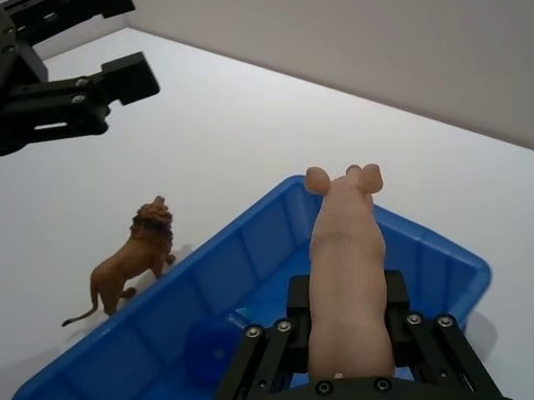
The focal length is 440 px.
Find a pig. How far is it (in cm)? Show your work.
Pixel: (344, 244)
Edge pixels: (310, 275), (384, 270)
Size in the image = √((384 - 310)² + (275 - 270)²) = 74 px
Actual size ≈ 2.7 cm
Depth = focal length × actual size / size in the image = 440 × 2.7 / 74 = 16.1 cm
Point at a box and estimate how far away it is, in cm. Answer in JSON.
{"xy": [447, 246], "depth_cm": 28.9}
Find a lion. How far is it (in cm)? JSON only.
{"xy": [129, 260], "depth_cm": 35.2}
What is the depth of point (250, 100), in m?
0.62
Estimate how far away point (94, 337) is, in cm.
26.6
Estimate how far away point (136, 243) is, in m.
0.36
